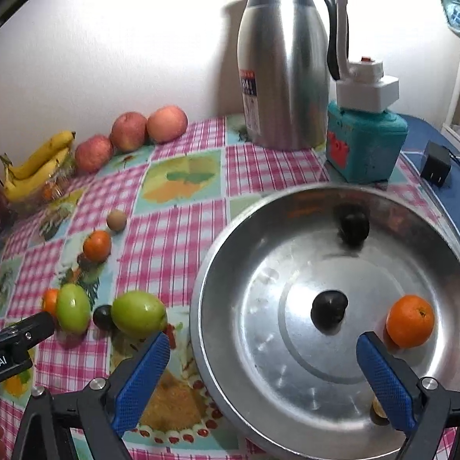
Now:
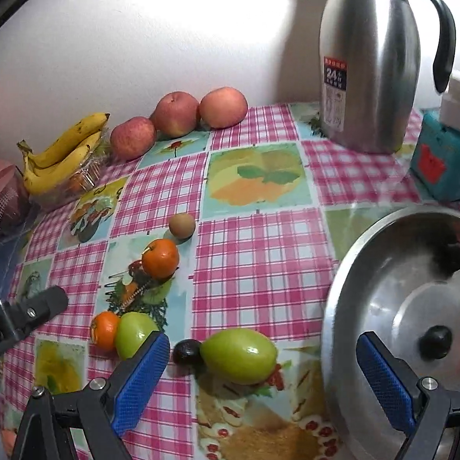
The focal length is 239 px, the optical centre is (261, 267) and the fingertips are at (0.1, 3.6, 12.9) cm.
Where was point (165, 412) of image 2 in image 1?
[87, 370]
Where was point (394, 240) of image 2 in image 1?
[286, 216]
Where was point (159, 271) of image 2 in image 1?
[95, 256]
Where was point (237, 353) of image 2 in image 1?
[134, 312]
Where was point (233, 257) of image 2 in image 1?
[150, 242]
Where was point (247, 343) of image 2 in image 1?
[142, 303]
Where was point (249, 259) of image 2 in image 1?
[161, 243]
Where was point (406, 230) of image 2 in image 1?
[300, 207]
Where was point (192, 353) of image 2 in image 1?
[105, 315]
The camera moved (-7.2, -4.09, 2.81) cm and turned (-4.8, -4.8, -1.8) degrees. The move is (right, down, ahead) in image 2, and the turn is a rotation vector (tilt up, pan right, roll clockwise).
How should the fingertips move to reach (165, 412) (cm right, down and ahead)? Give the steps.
Same point in image 1: (87, 370)
Lens distortion: significant, but it mostly cancels in the depth
Corrected for the turn = (87, 370) rotated by (4.8, 4.8, 1.8) degrees = (118, 338)
Disparity in y = 338 - 412 = -74 px
Pixels from centre = 338 - 267 = 71 px
Depth = (focal length · move down - pixels from centre · move ahead) / disparity = (239 · (-4.09) - 71 · 2.81) / (-74) = (-977.51 - 199.51) / (-74) = -1177.02 / (-74) = 15.9 cm
Right of the camera ≈ -7.9 cm
Down from the camera ≈ 12.0 cm
Offset = (right, down, depth) - fingertips = (-7.9, 12.0, 15.9) - (0.1, 3.6, 12.9) = (-8.0, 8.4, 3.0) cm
Between the fingers? no
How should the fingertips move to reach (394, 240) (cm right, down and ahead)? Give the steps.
Same point in image 1: (286, 216)
Lens distortion: too large to triangulate
Depth by eye ≈ 17.8 cm
Right of the camera ≈ 11.2 cm
Down from the camera ≈ -2.3 cm
Offset = (right, down, depth) - fingertips = (11.2, -2.3, 17.8) - (0.1, 3.6, 12.9) = (11.1, -5.9, 4.9) cm
Between the fingers? no
